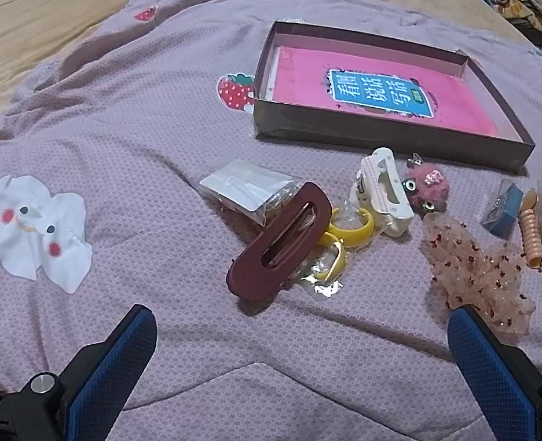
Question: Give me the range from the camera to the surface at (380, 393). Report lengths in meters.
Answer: The depth is 0.196 meters.

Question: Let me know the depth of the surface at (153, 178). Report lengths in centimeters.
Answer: Depth: 28.2 centimeters.

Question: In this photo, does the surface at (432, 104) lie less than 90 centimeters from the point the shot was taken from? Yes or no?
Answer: Yes

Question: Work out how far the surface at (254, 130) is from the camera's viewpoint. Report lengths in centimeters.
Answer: Looks like 33.9 centimeters.

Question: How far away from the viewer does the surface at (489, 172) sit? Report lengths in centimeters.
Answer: Close to 32.1 centimeters.

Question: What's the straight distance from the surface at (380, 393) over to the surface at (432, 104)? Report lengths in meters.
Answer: approx 0.346 meters

